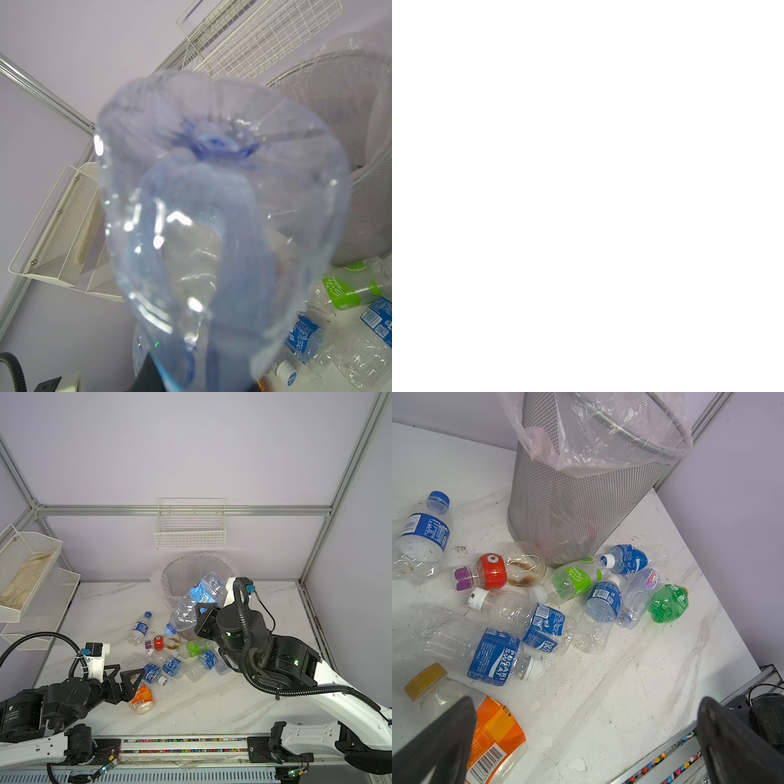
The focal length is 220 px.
Input: Can you confirm the orange-labelled bottle near (495, 734) lies to the right of the end effector?
Options: No | Yes
Output: No
Input: Which way, up or down in the wrist camera picture, should the jaws move so they point straight at the orange-labelled bottle near (495, 734)?
Options: up | down
Output: down
Input: The orange-labelled bottle near (495, 734) — how far ahead of the fingertips along the approach axis?
Options: 10.5 centimeters | 39.3 centimeters | 16.3 centimeters | 25.3 centimeters
Output: 10.5 centimeters
